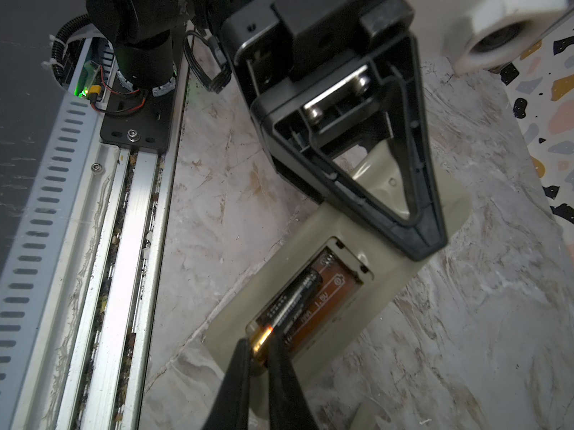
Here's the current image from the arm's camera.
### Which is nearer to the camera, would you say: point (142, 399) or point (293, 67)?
Pretty sure it's point (293, 67).

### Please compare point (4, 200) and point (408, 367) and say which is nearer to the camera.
Point (4, 200) is nearer the lens.

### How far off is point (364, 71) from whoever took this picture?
Close to 0.097 m.

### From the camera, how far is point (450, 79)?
About 0.567 m from the camera.

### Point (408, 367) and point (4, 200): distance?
I'd say 0.467 m.

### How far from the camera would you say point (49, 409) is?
Estimated at 0.176 m.

